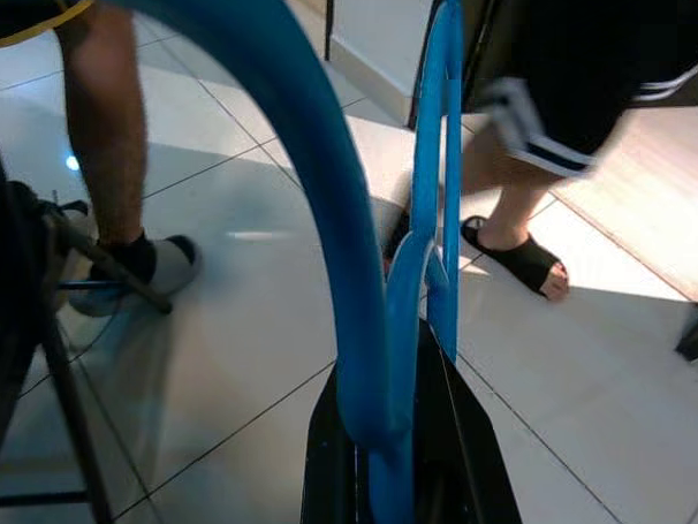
Query: how far away is the spot at pixel [425, 386] from the camera in this shot
Use centimetres. Answer in JSON.
Result: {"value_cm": 7.7}
Query: camera to the spot at pixel [112, 514] longer than camera to the spot at pixel [674, 301]? Answer in JSON.
Result: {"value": false}
Query: Ranking the spot at pixel [562, 321] and the spot at pixel [138, 523] by distance from the camera, which comes out farther? Answer in JSON.
Result: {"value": "spot at pixel [562, 321]"}
Query: Tell me which of the spot at pixel [224, 316] and the spot at pixel [215, 90] sits nearer to the lens. Answer in JSON.
Result: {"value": "spot at pixel [224, 316]"}
Query: How far is the spot at pixel [138, 523] away from the spot at pixel [425, 386], in centimetres? Answer in JSON.
Result: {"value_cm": 78.5}
Query: Between the spot at pixel [215, 90] and the spot at pixel [674, 301], what's the distance, in centimetres? Answer in JSON.
Result: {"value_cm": 118.5}
